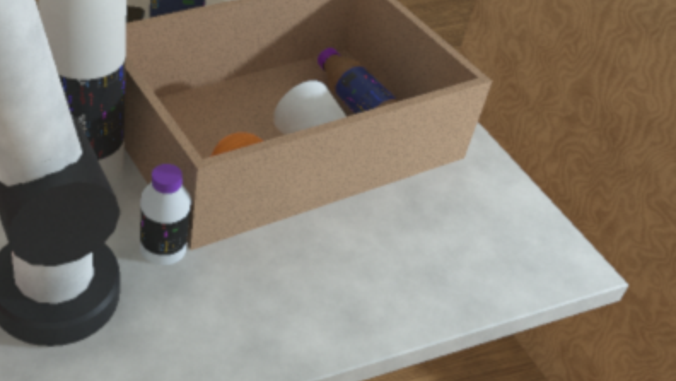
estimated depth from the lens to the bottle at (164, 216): 0.863 meters.
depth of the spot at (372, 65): 1.208 meters.
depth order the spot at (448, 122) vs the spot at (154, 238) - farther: The spot at (448, 122).
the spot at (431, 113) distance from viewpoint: 1.018 meters.
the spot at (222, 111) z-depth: 1.107 meters.
